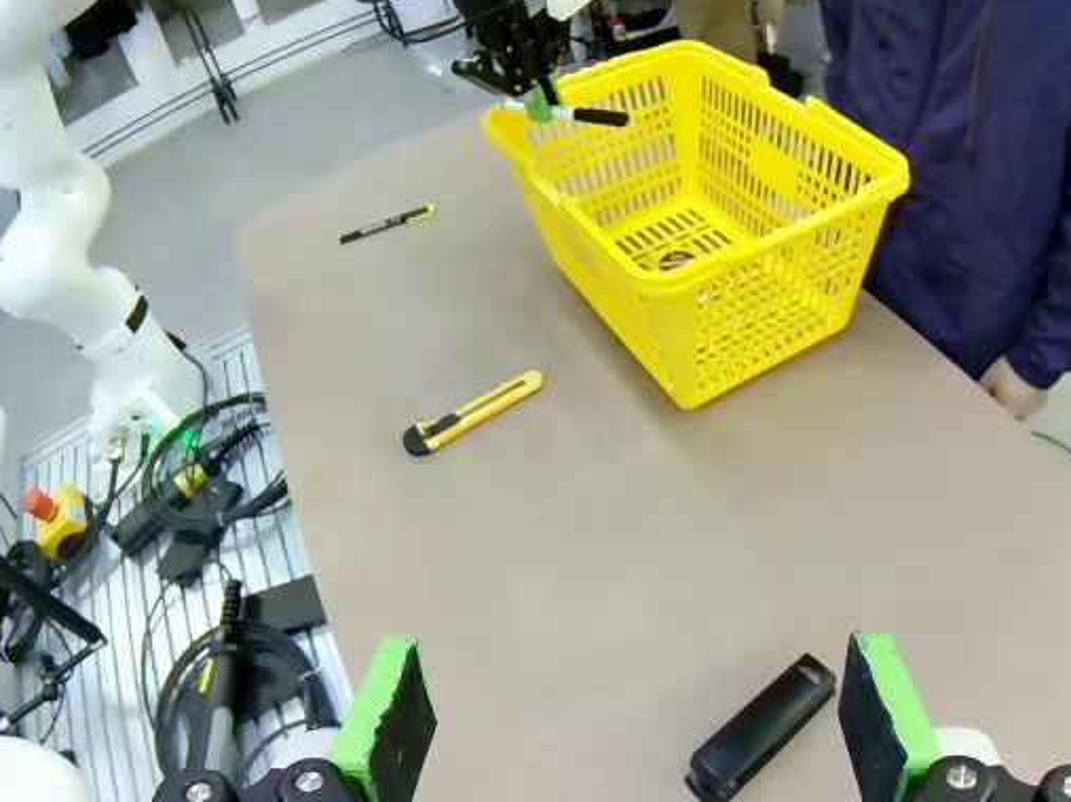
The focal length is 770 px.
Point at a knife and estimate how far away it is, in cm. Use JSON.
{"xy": [472, 412], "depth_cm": 70.6}
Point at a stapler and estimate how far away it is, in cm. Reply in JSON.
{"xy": [763, 729], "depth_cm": 45.5}
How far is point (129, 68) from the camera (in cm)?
323.4
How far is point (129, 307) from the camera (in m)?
0.85
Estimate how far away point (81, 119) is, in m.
3.24
